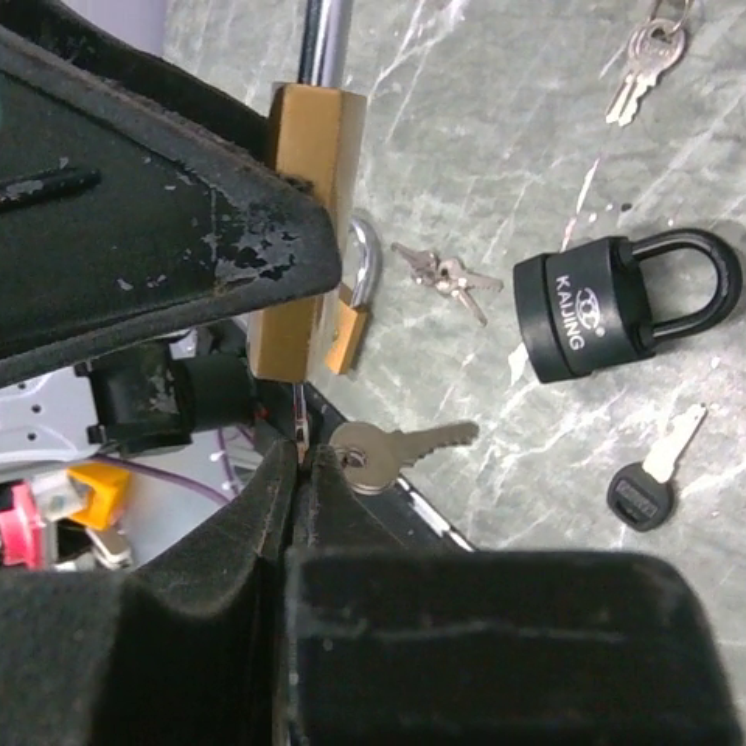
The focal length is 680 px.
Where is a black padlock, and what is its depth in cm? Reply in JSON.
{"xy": [589, 327], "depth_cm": 27.9}
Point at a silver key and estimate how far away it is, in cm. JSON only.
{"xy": [667, 449], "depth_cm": 28.4}
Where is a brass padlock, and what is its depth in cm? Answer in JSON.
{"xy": [356, 299], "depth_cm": 43.9}
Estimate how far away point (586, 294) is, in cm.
27.7
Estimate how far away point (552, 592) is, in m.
0.03
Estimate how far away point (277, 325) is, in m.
0.11
